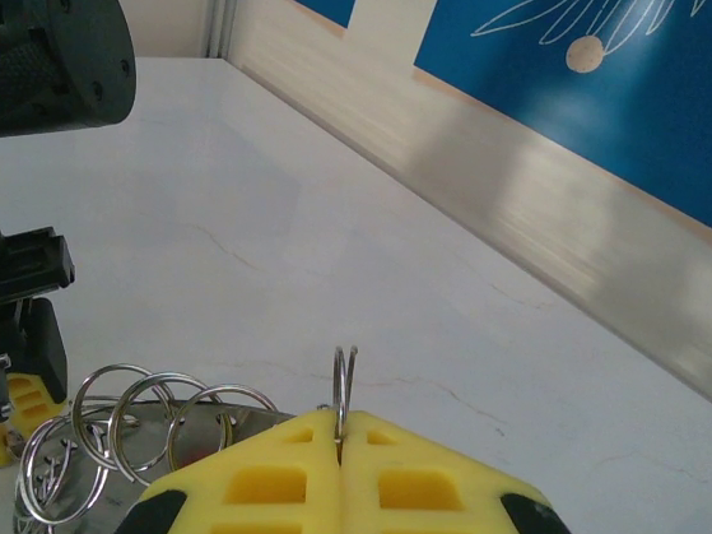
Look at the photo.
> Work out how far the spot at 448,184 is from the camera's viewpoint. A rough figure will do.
Looks like 25 in.
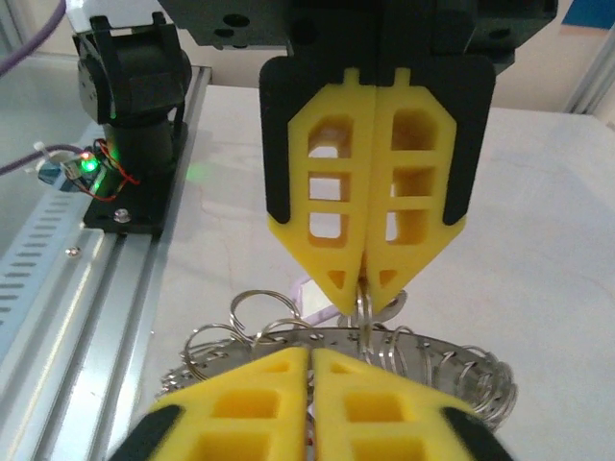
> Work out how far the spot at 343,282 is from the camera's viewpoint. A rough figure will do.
Looks like 4 in.
